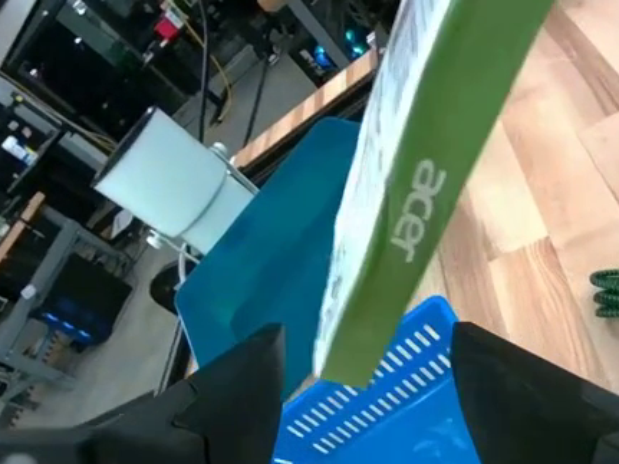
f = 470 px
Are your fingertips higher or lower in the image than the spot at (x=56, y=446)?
higher
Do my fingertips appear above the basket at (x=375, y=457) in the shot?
yes
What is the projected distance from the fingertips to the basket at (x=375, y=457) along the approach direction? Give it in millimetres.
about 143 millimetres
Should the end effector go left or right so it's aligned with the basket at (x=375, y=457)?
right
